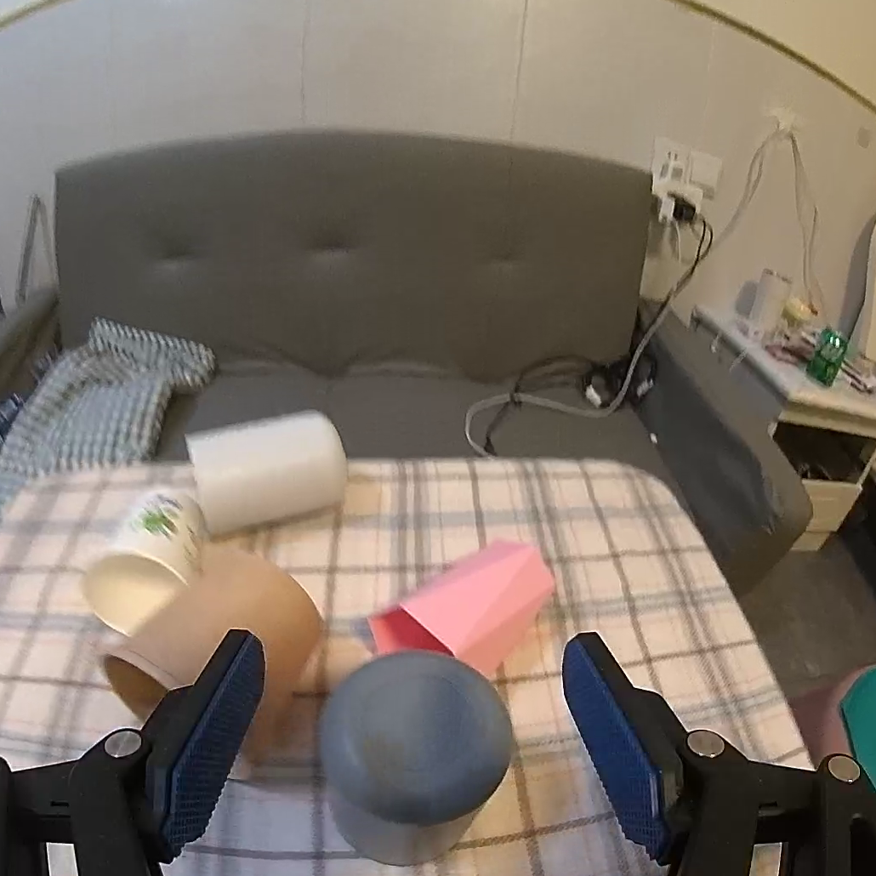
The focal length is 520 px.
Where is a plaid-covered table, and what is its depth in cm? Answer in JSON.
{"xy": [643, 568], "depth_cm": 35.9}
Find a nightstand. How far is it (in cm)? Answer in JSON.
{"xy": [831, 423], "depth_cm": 77.9}
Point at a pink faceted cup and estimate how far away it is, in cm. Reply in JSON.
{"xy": [469, 606], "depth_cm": 25.5}
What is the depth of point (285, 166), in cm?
73.3
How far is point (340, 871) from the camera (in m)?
0.200
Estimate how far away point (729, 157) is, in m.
0.770
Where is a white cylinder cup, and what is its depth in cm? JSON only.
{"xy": [265, 469], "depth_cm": 32.7}
